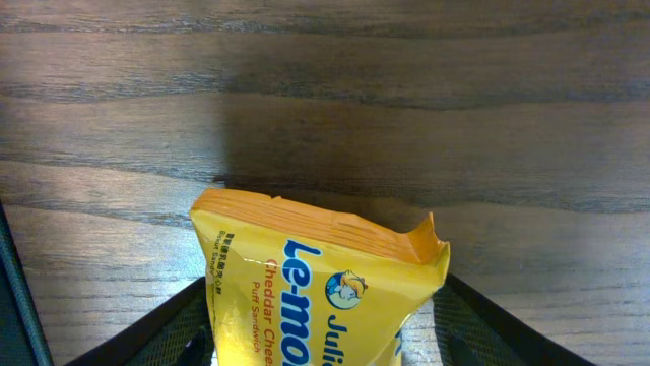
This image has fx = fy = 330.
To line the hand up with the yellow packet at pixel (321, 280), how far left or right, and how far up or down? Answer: right: 0.0 cm; up: 2.2 cm
